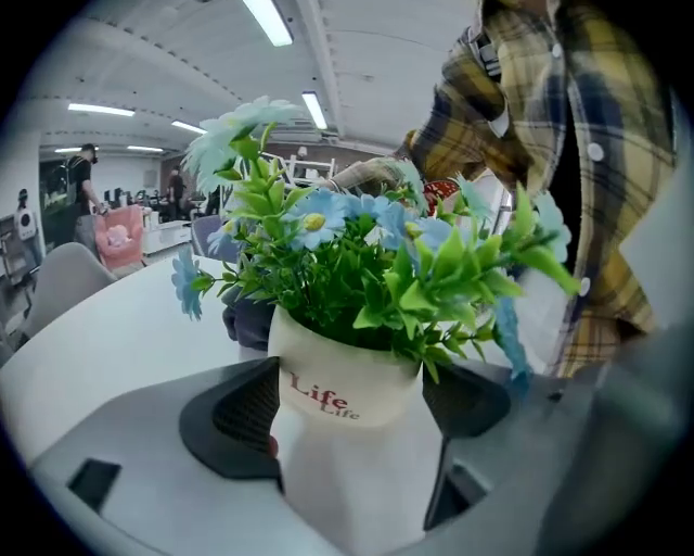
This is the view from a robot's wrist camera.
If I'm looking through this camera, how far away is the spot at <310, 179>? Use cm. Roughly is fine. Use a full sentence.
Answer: The z-distance from the camera to the spot at <310, 179> is 371cm.
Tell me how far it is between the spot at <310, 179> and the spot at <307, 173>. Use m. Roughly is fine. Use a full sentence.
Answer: The segment joining the spot at <310, 179> and the spot at <307, 173> has a length of 0.19m.
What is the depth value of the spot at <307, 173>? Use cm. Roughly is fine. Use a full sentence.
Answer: The spot at <307, 173> lies at roughly 365cm from the camera.
